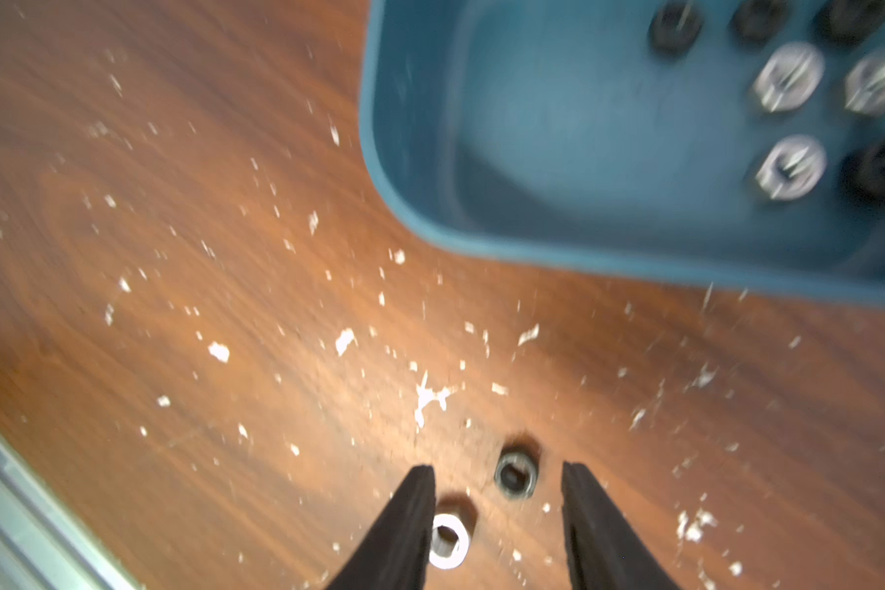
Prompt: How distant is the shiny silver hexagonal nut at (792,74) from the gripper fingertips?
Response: The straight-line distance between the gripper tips and the shiny silver hexagonal nut at (792,74) is 21.6 cm.

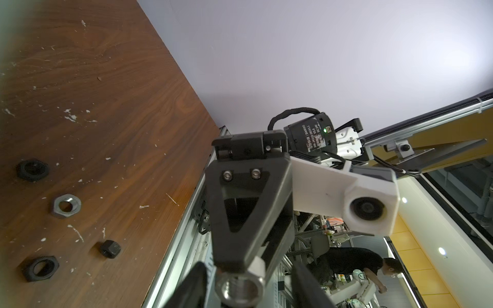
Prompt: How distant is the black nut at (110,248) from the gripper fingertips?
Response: The straight-line distance between the gripper tips and the black nut at (110,248) is 22.0 cm.

